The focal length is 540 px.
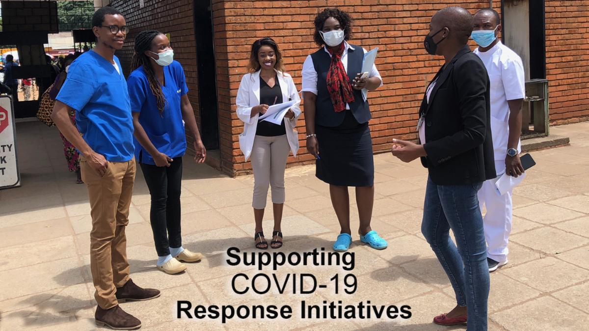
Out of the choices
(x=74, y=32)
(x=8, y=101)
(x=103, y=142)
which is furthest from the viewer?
(x=74, y=32)

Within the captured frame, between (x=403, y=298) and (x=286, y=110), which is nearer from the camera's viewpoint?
(x=403, y=298)

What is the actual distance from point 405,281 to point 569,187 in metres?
3.37

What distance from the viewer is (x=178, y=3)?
9.23m

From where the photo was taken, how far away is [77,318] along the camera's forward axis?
3.76 metres

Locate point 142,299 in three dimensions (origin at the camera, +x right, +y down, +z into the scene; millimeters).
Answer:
(-1113, 977, 3973)

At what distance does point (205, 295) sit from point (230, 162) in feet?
12.9

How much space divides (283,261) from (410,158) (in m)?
1.99

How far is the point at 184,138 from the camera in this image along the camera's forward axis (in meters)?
4.41

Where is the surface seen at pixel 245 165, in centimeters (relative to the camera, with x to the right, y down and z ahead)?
(-70, 0, 777)

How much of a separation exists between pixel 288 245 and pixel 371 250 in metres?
0.76

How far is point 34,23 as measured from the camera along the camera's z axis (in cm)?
1705

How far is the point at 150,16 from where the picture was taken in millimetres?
11195

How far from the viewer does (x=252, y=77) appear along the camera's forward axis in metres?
4.83

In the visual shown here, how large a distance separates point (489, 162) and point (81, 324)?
2.82m

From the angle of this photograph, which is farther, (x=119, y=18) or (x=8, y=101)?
(x=8, y=101)

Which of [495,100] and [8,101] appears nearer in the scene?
[495,100]

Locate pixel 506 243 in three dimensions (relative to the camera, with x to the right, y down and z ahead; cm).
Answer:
(164, 60, 420)

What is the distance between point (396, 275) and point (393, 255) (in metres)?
0.42

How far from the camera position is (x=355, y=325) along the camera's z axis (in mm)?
3502

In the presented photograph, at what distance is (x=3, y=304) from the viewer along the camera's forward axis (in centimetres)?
402

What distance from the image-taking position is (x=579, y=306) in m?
3.56

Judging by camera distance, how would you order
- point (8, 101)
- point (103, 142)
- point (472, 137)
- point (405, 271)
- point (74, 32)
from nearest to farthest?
point (472, 137), point (103, 142), point (405, 271), point (8, 101), point (74, 32)
